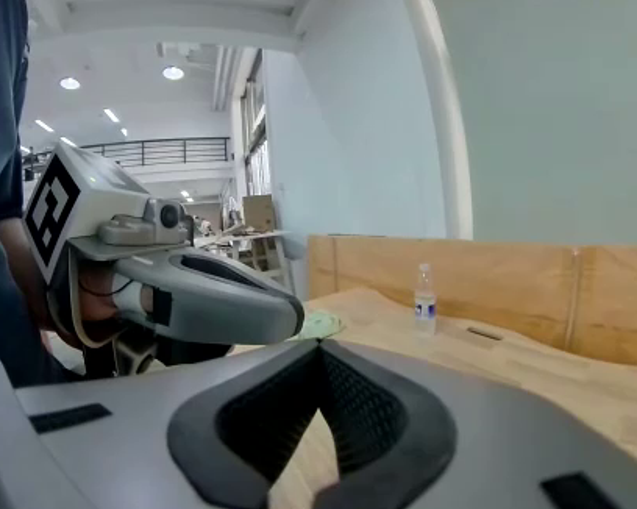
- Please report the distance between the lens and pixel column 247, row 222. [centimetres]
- around 272.9cm
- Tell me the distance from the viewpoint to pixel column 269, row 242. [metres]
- around 2.749m
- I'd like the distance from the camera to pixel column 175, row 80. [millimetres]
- around 4742mm
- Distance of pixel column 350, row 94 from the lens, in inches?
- around 47.9in
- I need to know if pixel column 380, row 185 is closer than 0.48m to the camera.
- no
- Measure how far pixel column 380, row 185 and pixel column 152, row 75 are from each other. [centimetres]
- around 701.4cm
